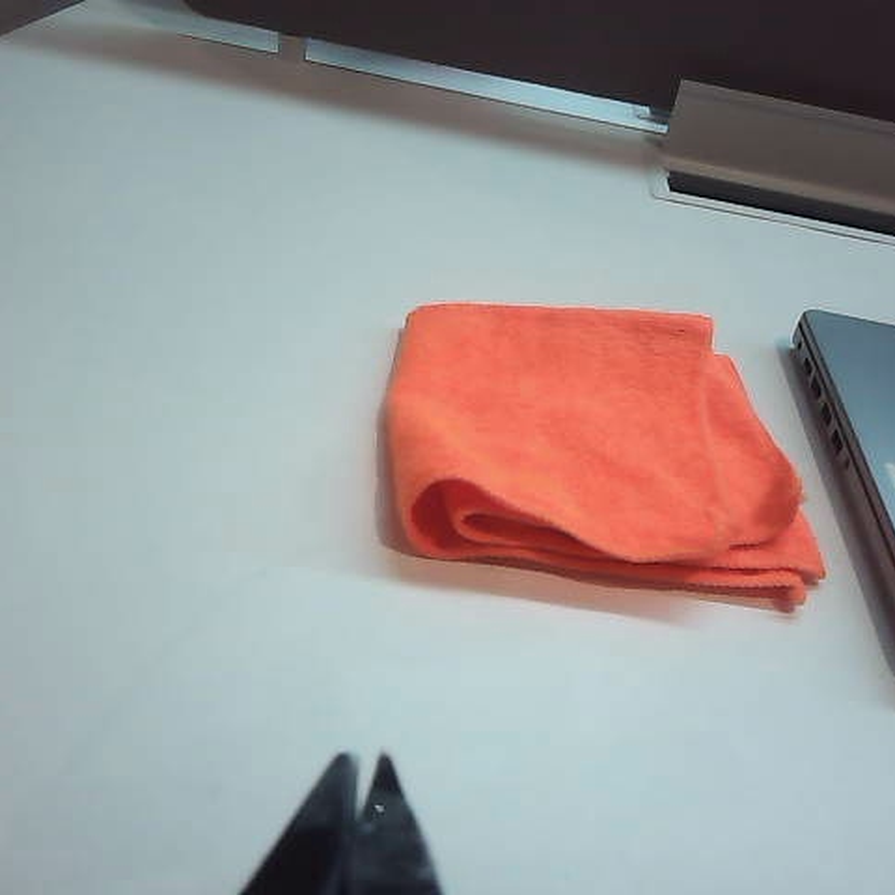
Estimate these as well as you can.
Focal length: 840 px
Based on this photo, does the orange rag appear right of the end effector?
Yes.
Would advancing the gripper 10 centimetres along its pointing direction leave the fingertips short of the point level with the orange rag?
Yes.
